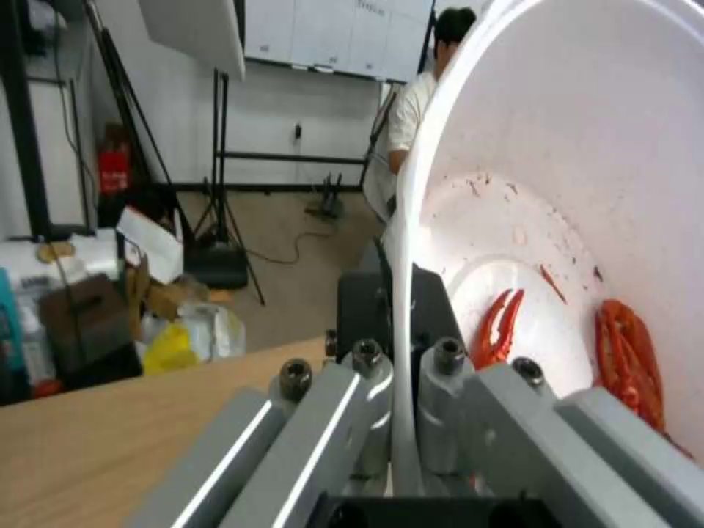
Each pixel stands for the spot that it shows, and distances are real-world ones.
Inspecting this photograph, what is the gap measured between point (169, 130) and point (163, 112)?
0.098 meters

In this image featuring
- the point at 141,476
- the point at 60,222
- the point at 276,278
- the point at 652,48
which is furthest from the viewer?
the point at 276,278

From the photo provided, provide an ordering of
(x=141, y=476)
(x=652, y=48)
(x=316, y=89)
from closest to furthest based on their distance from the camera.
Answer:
(x=652, y=48) < (x=141, y=476) < (x=316, y=89)

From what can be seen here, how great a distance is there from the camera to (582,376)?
198mm

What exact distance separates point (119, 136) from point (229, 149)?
724mm

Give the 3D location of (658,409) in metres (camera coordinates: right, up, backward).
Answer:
(0.163, -0.058, -0.187)

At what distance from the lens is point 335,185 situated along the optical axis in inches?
128.20

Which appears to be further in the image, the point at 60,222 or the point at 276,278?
the point at 276,278

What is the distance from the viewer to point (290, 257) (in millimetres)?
2565

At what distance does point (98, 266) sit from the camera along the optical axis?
37.52 inches

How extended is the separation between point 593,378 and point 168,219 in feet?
7.458

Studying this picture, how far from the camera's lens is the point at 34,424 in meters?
0.481

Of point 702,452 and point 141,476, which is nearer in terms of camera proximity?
point 702,452

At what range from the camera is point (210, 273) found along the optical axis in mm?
2066

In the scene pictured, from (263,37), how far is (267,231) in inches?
39.68

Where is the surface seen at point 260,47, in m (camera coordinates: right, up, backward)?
(-0.611, 1.096, -2.379)

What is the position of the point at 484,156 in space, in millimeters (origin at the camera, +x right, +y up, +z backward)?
(76, 47, -205)

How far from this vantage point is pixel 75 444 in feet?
1.560

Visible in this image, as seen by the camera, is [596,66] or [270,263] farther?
[270,263]

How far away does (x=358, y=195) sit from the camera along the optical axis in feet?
11.747

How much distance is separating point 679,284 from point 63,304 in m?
1.043

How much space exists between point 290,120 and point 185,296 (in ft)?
4.955

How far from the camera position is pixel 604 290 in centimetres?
21.4
